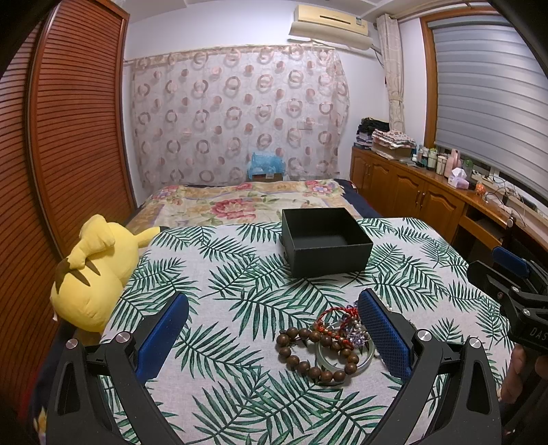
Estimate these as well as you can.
Depth ordering question: the point at [159, 297] in front of the point at [198, 166] relative to the camera?
A: Yes
B: No
A
Calculate the distance from the point at [238, 176] to the point at [167, 159].
A: 10.7 feet
B: 2.6 feet
C: 21.5 feet
D: 5.3 feet
B
the depth at the point at [167, 159]?
A: 15.4 feet
B: 4.1 feet
C: 9.9 feet
D: 6.3 feet
D
